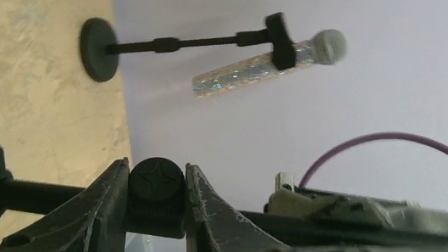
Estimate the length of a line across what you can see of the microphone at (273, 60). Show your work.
Actual size ≈ 22.9 cm
Opposite edges: (192, 82), (345, 42)
Size in pixels = √((345 - 192)² + (82 - 42)²) = 158 px
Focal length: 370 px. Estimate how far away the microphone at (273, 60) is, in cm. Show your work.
Depth = focal length × actual size / size in pixels = 370 × 22.9 / 158 = 53.6 cm
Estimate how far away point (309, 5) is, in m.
0.602
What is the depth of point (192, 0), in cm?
66.1
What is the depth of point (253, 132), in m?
0.681
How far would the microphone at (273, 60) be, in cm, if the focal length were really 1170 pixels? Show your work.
Depth = focal length × actual size / size in pixels = 1170 × 22.9 / 158 = 169.6 cm
